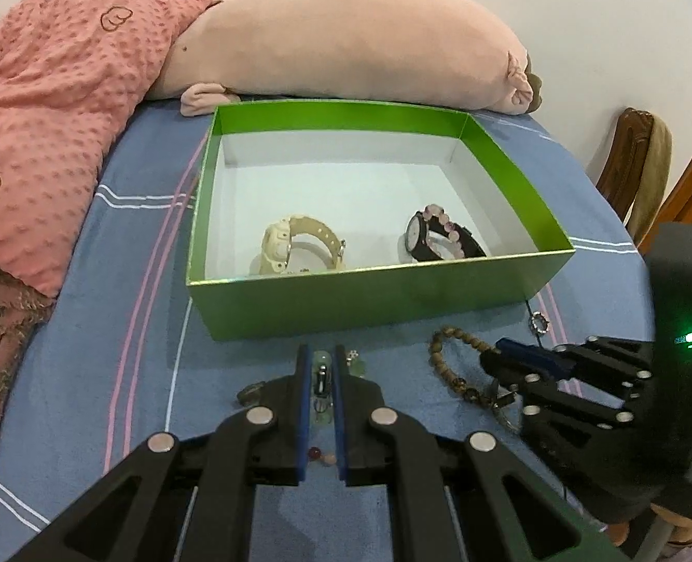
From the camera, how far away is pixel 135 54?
0.885 ft

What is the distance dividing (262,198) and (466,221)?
0.202m

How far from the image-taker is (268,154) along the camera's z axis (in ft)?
0.995

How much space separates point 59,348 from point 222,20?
46.4cm

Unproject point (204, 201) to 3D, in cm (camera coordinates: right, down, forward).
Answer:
(-9.4, -5.3, 19.3)

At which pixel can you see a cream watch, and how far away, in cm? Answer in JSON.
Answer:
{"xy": [284, 249], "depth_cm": 20.3}

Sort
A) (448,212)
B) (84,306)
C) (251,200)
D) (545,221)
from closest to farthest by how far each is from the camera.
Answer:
(84,306), (545,221), (251,200), (448,212)

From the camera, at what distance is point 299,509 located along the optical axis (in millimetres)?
148

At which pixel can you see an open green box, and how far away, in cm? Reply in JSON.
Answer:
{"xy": [370, 302], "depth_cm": 19.3}

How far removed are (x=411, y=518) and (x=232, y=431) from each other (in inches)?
1.87

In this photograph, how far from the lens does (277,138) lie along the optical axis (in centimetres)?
29.1

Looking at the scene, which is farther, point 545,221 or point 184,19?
point 184,19

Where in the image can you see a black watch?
(442, 237)

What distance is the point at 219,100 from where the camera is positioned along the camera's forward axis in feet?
1.199

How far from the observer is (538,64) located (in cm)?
57.2

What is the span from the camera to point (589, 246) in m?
0.332

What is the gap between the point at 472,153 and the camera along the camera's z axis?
319 millimetres

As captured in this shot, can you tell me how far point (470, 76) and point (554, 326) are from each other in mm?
380

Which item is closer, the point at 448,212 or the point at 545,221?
the point at 545,221

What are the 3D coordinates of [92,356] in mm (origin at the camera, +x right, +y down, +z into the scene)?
(-182, 57, 172)
